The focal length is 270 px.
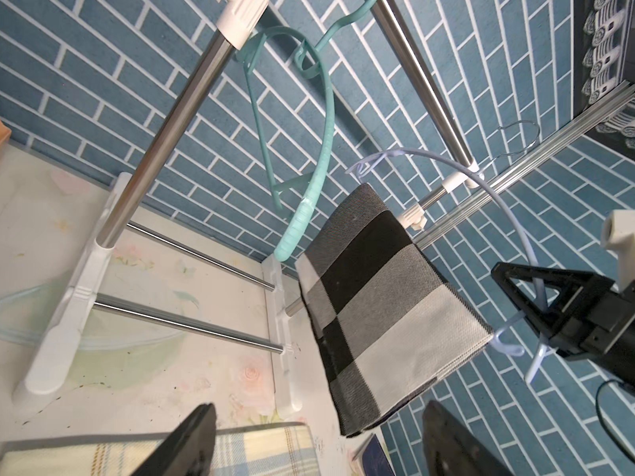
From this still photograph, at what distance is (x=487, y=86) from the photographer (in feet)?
1.980

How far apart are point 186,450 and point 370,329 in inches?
14.06

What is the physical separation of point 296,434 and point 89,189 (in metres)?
0.568

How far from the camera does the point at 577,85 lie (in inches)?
25.97

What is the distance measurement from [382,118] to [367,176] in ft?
0.449

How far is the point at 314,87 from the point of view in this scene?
0.514 meters

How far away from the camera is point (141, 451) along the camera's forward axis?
1.000ft

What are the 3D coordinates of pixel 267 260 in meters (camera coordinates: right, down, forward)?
(-0.139, 0.061, 0.734)

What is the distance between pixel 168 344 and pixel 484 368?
0.715 m

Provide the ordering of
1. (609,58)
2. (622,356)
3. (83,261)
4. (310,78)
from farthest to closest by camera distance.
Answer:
(609,58) → (310,78) → (83,261) → (622,356)

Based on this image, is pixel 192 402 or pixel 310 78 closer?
pixel 192 402

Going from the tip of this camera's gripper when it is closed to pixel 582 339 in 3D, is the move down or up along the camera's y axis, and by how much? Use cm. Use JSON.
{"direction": "down", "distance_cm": 2.1}

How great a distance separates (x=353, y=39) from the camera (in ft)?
1.575

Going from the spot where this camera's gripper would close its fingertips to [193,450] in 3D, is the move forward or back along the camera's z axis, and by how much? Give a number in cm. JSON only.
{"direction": "back", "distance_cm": 1.9}

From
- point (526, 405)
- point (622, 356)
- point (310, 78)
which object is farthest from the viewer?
point (526, 405)

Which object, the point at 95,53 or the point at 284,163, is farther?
the point at 284,163

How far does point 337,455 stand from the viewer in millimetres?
549

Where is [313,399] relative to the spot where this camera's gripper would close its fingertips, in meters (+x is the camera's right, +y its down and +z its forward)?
(-0.009, 0.294, 0.504)

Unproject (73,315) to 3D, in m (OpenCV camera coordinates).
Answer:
(-0.299, 0.089, 0.322)

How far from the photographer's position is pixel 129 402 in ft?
1.131

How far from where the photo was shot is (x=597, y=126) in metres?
0.710

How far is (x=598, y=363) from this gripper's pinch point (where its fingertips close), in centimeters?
25.0

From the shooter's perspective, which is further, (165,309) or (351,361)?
(165,309)

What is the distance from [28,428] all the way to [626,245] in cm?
61.2

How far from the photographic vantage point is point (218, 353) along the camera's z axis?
48.6cm

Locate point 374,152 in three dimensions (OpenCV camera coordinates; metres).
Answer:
(0.136, -0.185, 0.644)

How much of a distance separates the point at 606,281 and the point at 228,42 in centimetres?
38.6
